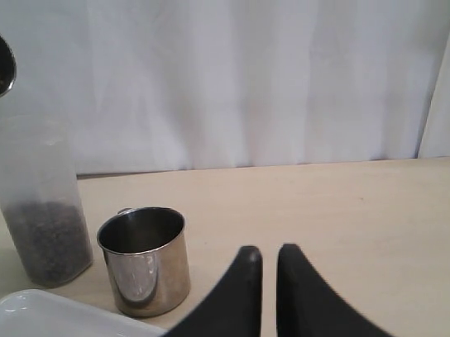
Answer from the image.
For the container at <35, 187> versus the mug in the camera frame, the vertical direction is up.
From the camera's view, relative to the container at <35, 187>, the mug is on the right.
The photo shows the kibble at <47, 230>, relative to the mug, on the left.
